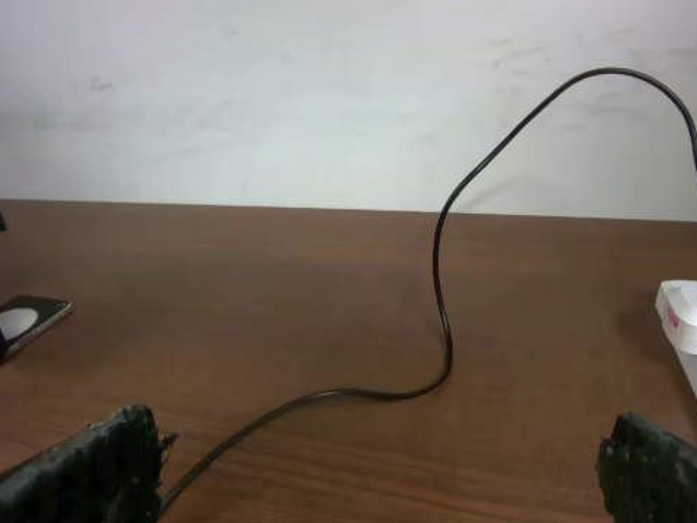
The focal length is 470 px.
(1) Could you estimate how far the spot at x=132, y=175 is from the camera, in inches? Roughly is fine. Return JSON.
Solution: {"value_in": 29}
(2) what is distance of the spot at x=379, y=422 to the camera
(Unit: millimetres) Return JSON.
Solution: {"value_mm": 317}
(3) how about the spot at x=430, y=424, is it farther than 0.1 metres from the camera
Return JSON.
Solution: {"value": true}
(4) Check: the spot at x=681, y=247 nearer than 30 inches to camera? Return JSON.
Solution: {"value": true}
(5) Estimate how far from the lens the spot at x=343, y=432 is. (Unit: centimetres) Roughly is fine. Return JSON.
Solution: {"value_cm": 31}
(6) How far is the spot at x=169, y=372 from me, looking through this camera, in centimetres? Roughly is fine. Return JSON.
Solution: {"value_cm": 38}
